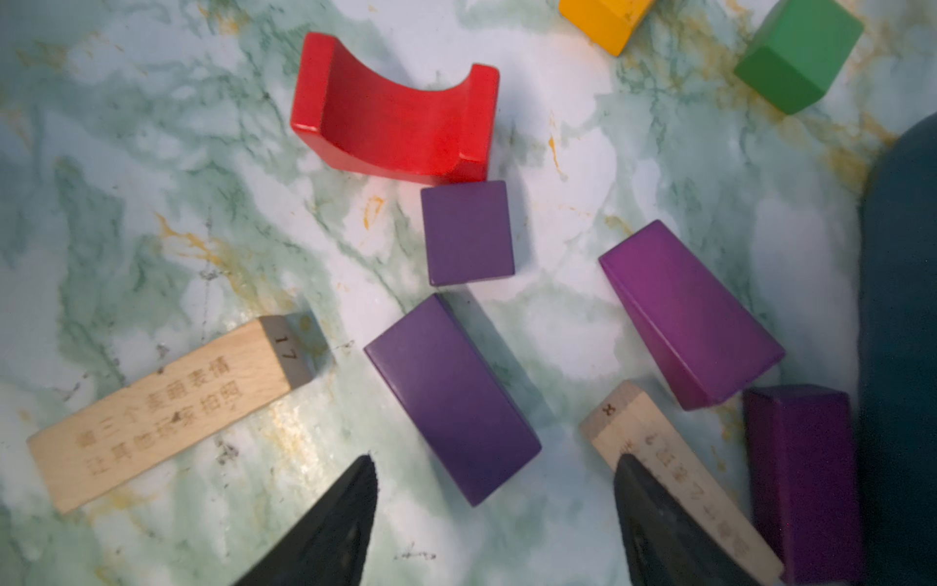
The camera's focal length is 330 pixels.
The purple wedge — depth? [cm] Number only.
11.6
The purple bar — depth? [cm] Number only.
10.9
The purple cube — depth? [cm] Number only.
11.0
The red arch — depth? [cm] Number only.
11.1
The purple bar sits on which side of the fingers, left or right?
left
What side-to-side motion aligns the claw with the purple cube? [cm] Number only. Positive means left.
0.7
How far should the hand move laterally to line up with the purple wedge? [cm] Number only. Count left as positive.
-7.1
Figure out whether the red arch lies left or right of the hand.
left
